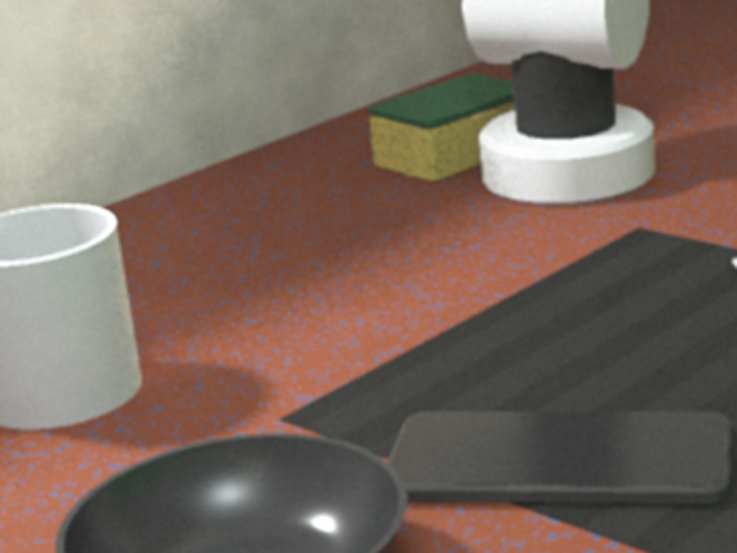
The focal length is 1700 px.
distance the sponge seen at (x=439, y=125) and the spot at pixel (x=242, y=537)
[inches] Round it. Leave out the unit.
17
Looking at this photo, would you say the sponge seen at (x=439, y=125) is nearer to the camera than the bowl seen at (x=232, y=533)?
No
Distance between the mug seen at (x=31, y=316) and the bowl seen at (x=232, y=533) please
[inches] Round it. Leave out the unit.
6
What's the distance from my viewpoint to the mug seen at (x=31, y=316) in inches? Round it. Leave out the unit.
31
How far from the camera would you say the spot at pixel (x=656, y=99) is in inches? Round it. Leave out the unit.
47
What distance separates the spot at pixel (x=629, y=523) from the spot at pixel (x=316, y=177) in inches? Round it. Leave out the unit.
19
